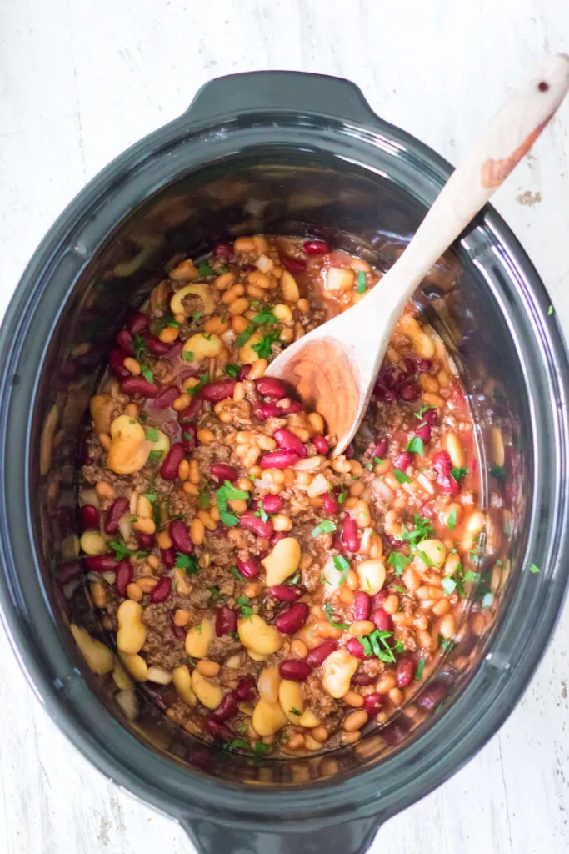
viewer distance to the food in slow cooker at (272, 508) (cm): 61
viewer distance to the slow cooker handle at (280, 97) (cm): 55
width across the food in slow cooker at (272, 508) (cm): 22
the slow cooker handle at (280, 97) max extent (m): 0.08
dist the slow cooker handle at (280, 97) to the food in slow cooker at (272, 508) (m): 0.20
